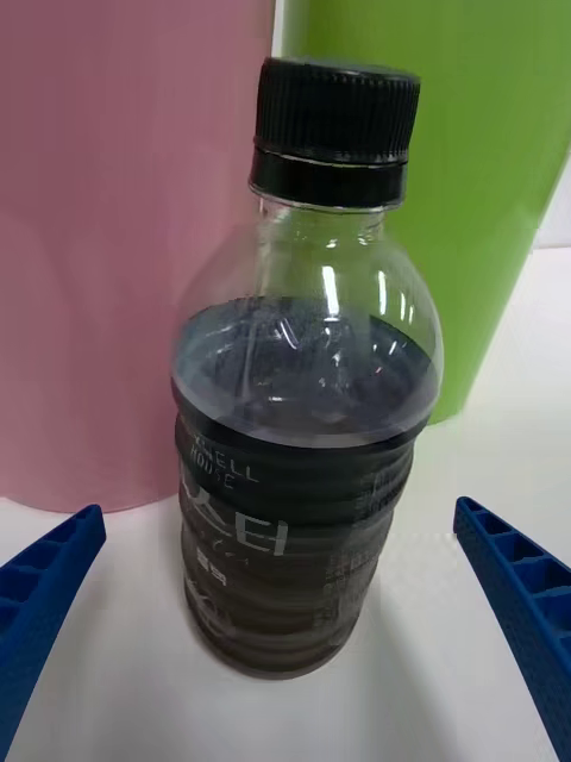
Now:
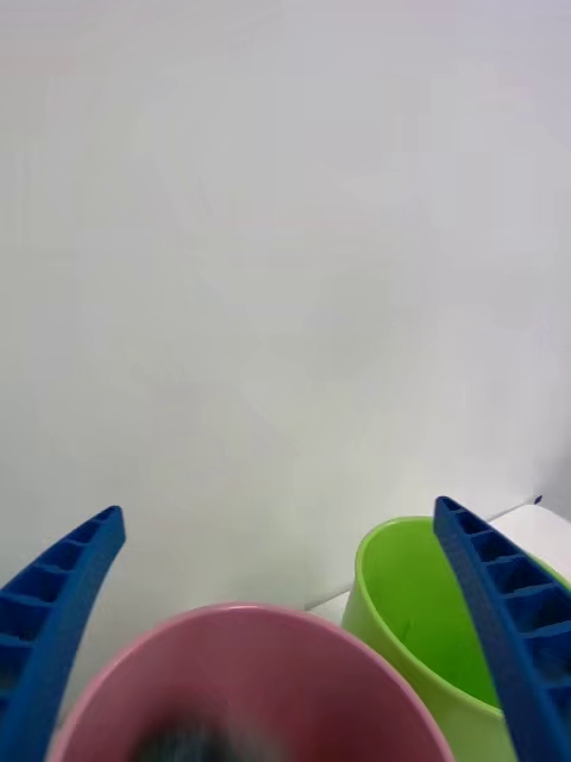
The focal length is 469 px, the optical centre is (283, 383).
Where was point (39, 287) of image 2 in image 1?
out of view
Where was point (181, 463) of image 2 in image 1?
out of view
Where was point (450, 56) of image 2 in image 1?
out of view
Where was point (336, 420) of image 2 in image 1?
out of view
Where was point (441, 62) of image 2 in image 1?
out of view
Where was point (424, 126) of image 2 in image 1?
out of view
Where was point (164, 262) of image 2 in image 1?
out of view
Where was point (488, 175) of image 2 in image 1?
out of view
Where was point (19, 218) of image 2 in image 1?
out of view
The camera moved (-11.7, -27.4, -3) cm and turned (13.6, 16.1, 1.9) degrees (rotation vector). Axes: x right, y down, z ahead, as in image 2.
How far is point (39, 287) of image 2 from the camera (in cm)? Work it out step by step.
Match in image 1: out of view, so can't triangulate
Estimated depth ~ 25.5 cm
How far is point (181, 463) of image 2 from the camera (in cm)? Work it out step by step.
Match in image 1: out of view, so can't triangulate
Estimated depth ~ 35.9 cm
